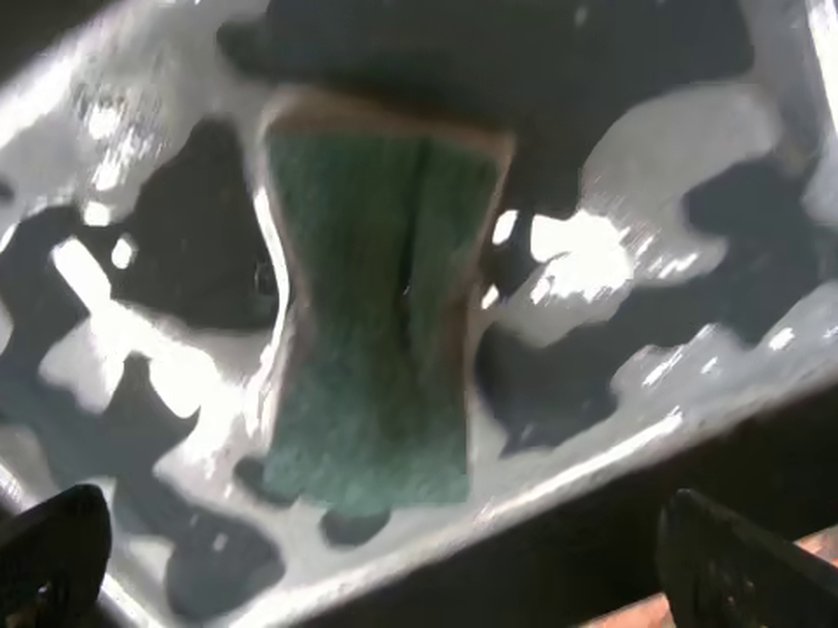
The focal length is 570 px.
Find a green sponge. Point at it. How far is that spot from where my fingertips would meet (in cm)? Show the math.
Where the fingertips would meet: at (378, 516), depth ≈ 9.5 cm
Green sponge: at (384, 180), depth ≈ 11.6 cm
Forward = object depth - fingertip depth = 11.6 - 9.5 = 2.1 cm
Right of the fingertips ≈ 0.1 cm
Down from the fingertips ≈ -6.1 cm
Distance = √(forward² + right² + down²) = √(2.1² + 0.1² + (-6.1)²) = 6.5 cm
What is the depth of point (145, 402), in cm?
16.2
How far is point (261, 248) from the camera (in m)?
0.145
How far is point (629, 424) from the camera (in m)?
0.161
